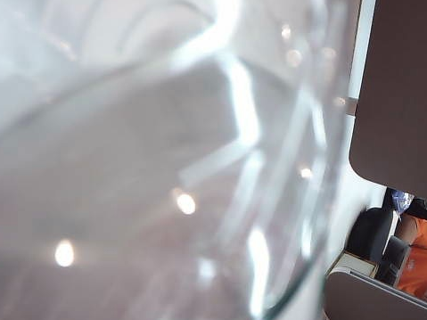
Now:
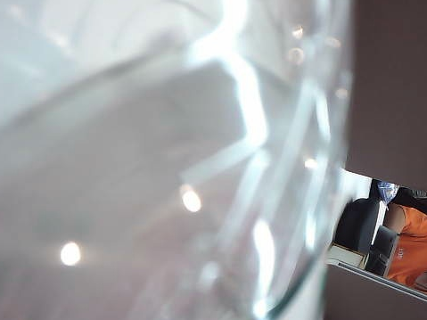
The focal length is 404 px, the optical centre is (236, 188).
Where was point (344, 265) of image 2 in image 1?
[355, 273]
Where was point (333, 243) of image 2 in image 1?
[345, 251]
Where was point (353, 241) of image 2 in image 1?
[365, 249]
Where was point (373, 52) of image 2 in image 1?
[397, 61]
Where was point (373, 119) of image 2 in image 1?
[394, 128]
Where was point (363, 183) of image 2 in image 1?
[377, 191]
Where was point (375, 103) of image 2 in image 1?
[396, 112]
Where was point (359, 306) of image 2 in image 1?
[369, 315]
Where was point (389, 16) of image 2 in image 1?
[415, 26]
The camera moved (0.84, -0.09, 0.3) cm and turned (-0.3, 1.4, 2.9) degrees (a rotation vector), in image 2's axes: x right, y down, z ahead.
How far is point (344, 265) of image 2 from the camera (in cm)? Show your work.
Same point in image 1: (355, 273)
Lens distortion: small
Corrected for the turn = (355, 273) rotated by (0.3, -1.4, -2.9) degrees = (348, 264)
Parallax in x = 348 − 344 = 4 px, too small to triangulate
Depth ≈ 72.4 cm
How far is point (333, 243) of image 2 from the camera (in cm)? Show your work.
Same point in image 1: (345, 251)
Lens distortion: small
Corrected for the turn = (345, 251) rotated by (0.3, -1.4, -2.9) degrees = (337, 243)
Parallax in x = 337 − 333 = 4 px, too small to triangulate
Depth ≈ 86.5 cm
